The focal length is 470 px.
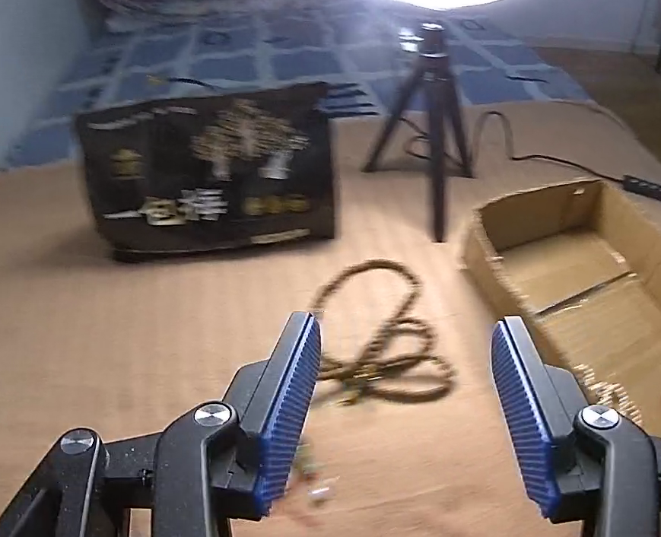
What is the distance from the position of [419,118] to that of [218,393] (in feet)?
1.49

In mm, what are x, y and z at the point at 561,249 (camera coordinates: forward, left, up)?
(418, -224, 15)

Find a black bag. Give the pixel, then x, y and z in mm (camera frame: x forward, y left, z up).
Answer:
[211, 185], at (404, 107, 71)

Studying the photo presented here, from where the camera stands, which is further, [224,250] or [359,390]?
[224,250]

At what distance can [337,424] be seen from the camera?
322 millimetres

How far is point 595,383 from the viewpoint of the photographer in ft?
1.02

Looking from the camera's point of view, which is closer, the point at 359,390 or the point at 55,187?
the point at 359,390

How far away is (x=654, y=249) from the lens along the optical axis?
0.36 meters

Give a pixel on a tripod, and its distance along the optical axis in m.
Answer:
(440, 154), 0.421 m

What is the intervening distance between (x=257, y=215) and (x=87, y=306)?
0.607 feet

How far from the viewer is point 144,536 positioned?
26.3 centimetres

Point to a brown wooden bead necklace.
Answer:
[386, 360]

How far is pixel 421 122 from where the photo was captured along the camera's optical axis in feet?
1.96

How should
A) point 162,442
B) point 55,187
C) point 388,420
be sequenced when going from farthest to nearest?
point 55,187 > point 388,420 > point 162,442

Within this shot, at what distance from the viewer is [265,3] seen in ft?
3.25

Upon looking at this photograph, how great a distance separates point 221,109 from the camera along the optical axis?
36.5 cm

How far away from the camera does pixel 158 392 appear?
341 mm

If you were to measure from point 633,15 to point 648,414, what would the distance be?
7.056 feet

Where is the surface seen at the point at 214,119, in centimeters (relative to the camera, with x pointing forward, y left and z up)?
(37.0, 9.9, 12.0)

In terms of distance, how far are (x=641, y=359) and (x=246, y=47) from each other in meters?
0.84
